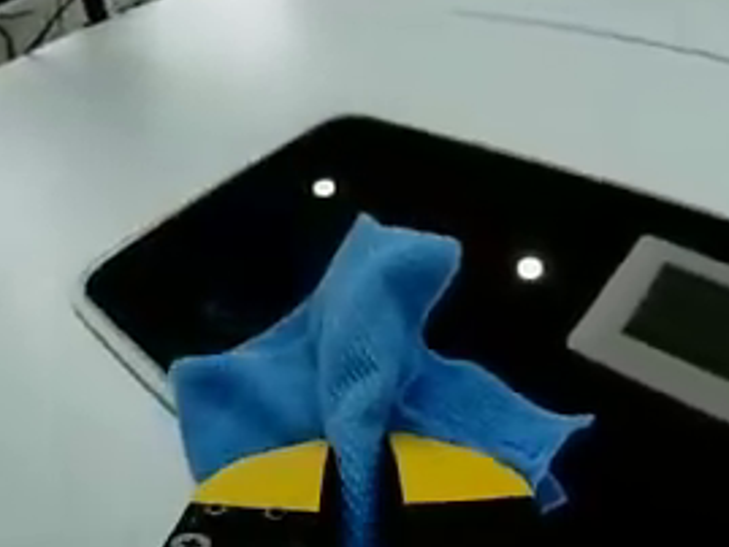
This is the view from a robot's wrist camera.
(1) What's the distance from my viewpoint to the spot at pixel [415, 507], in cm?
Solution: 8.2 centimetres.
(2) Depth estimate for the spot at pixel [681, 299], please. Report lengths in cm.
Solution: 15.8 centimetres.
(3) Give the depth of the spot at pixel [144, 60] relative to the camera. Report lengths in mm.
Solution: 444 millimetres.
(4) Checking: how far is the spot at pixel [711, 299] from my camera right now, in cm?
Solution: 15.5 centimetres.
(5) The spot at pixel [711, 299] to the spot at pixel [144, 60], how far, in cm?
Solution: 45.8 centimetres.
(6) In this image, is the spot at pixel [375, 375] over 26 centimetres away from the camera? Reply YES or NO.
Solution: NO.
